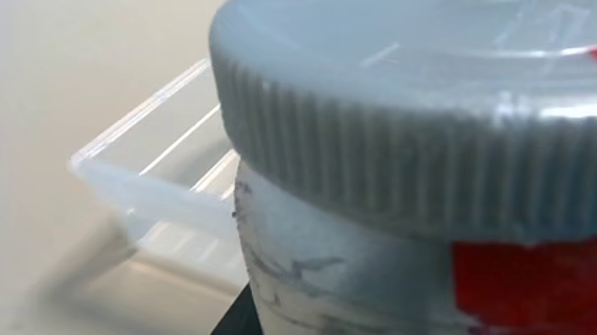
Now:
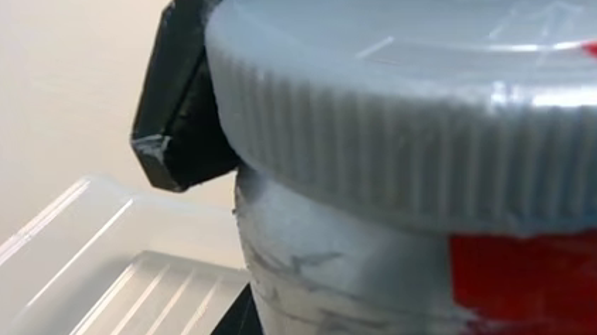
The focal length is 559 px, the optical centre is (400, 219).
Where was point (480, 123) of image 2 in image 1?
moved
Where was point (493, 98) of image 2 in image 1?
moved
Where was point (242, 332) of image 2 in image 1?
on the gripper
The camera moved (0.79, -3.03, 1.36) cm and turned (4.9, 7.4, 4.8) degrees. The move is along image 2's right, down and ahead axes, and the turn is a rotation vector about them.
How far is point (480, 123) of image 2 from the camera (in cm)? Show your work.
Same point in image 1: it moved, so can't triangulate
Estimated depth: about 4.9 cm
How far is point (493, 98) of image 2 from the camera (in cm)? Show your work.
Same point in image 1: it moved, so can't triangulate
Estimated depth: about 4.9 cm
